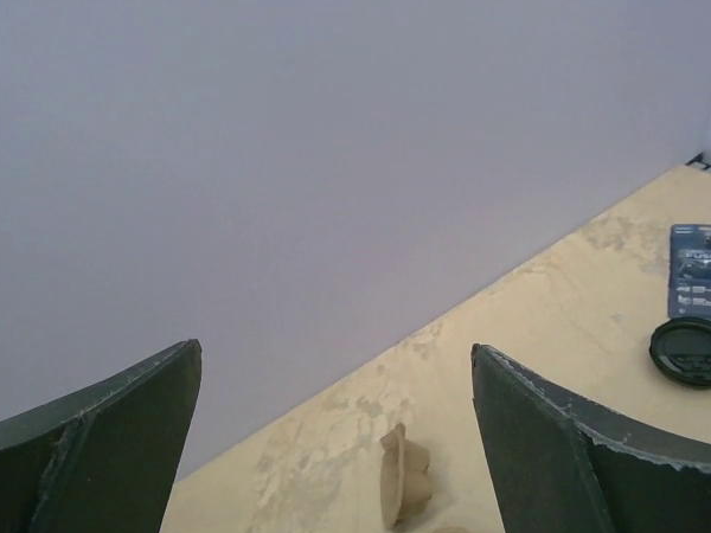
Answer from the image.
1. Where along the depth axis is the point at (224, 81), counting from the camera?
Its depth is about 47.3 centimeters.
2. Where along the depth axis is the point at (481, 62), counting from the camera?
Its depth is about 57.5 centimeters.
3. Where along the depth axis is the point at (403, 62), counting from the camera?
Its depth is about 53.6 centimeters.
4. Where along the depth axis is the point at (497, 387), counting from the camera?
Its depth is about 12.0 centimeters.
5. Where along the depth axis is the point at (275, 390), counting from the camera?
Its depth is about 70.6 centimeters.
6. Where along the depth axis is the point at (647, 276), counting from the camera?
Its depth is about 68.4 centimeters.
